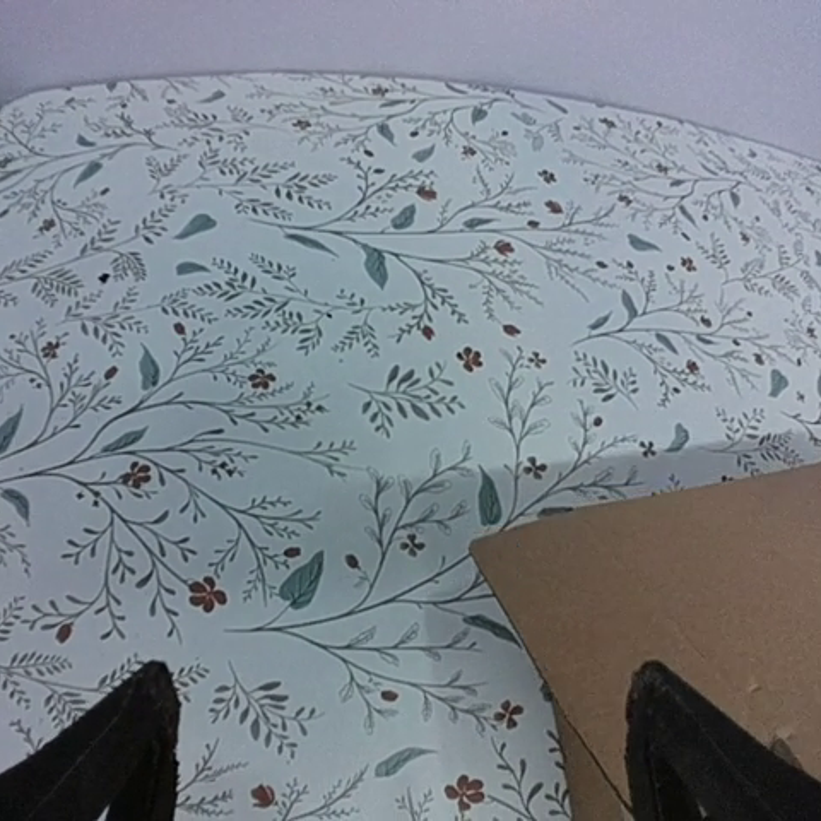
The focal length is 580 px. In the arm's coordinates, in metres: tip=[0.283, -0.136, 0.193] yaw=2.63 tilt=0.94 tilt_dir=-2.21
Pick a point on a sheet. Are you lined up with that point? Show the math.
Sheet: at (257, 341)
Spot straight below the gripper: (334, 696)
Error right in the picture ≈ -0.057 m
Error up in the picture ≈ 0.199 m
Picture right, in the arm's axes = (cos(yaw), sin(yaw)) = (cos(2.63), sin(2.63)) = (-0.872, 0.490)
Picture up, in the arm's axes = (-sin(yaw), cos(yaw)) = (-0.490, -0.872)
Move = error right × picture right + error up × picture up = -0.057 × (-0.872, 0.490) + 0.199 × (-0.490, -0.872) = (-0.048, -0.201) m
New position = tip + move = (0.283, -0.136) + (-0.048, -0.201) = (0.235, -0.337) m
Distance to move = √((-0.048)² + (-0.201)²) = 0.207 m
Lined up (within 0.02 m)? 0.207 ≥ 0.02, so no
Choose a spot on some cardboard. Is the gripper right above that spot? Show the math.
Cardboard: at (792, 590)
Spot straight below the gripper: (334, 696)
Error right in the picture ≈ 0.198 m
Error up in the picture ≈ 0.031 m
Picture right, in the arm's axes = (cos(yaw), sin(yaw)) = (cos(2.63), sin(2.63)) = (-0.872, 0.490)
Picture up, in the arm's axes = (-sin(yaw), cos(yaw)) = (-0.490, -0.872)
Move = error right × picture right + error up × picture up = 0.198 × (-0.872, 0.490) + 0.031 × (-0.490, -0.872) = (-0.188, 0.070) m
New position = tip + move = (0.283, -0.136) + (-0.188, 0.070) = (0.095, -0.066) m
Distance to move = √((-0.188)² + 0.070²) = 0.201 m
Lined up (within 0.02 m)? 0.201 ≥ 0.02, so no
